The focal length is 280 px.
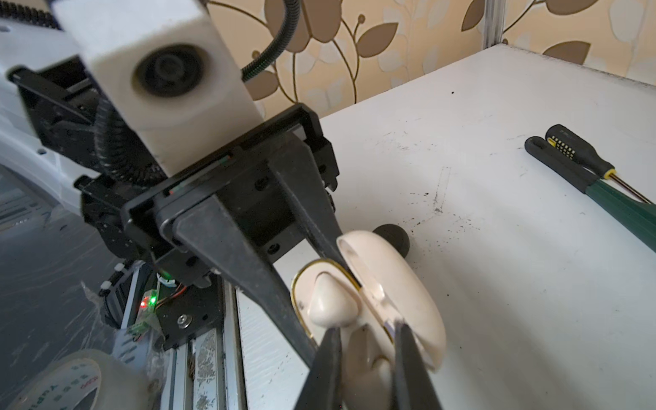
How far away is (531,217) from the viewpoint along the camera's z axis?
0.996ft

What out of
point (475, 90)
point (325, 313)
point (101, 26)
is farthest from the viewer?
point (475, 90)

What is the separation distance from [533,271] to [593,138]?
242 millimetres

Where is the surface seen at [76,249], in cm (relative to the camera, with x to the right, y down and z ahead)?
(-39.2, 6.3, 50.7)

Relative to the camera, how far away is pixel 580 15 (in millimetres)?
469

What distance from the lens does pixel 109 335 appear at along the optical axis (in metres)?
0.370

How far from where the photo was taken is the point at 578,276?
0.819 ft

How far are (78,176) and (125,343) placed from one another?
0.180 m

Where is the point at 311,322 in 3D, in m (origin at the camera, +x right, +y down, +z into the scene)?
(-0.005, 0.040, 0.110)

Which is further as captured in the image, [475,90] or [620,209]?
[475,90]

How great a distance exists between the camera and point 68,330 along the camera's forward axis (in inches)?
15.58

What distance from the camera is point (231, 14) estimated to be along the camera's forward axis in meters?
0.514

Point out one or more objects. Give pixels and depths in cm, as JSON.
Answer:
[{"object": "white earbud", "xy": [334, 304], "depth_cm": 10.6}]

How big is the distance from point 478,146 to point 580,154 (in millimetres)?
127

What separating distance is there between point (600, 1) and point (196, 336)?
79.5 cm

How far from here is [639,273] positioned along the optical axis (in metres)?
0.233

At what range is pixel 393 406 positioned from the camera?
0.089m

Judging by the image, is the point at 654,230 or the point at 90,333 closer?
the point at 654,230
